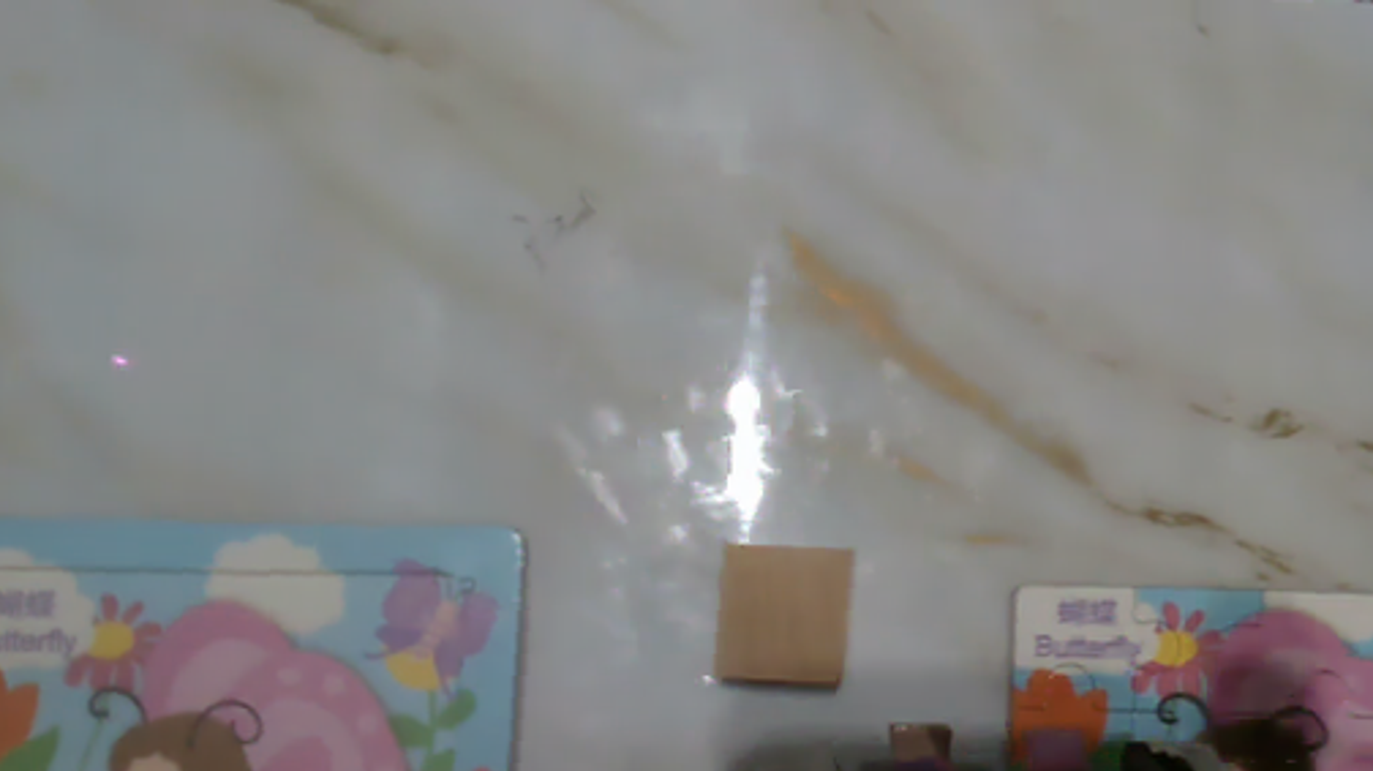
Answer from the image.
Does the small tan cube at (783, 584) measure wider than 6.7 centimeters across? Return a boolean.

False

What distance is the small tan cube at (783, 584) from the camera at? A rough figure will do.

About 27 centimeters.

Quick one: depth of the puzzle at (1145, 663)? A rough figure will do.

About 30 centimeters.

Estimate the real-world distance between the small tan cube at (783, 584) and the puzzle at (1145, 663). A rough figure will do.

About 9 centimeters.

